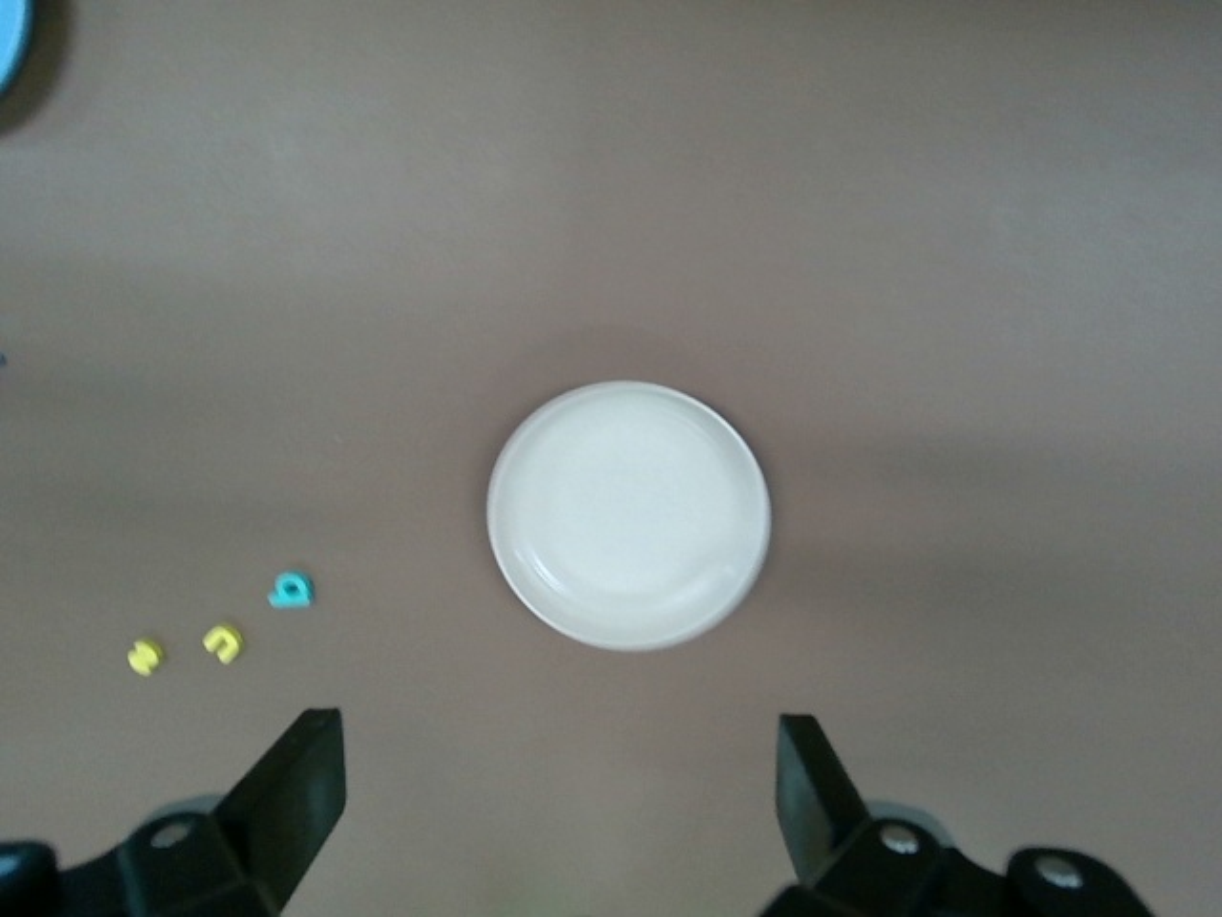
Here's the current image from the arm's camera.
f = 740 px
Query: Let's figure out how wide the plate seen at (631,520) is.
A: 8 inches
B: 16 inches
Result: A
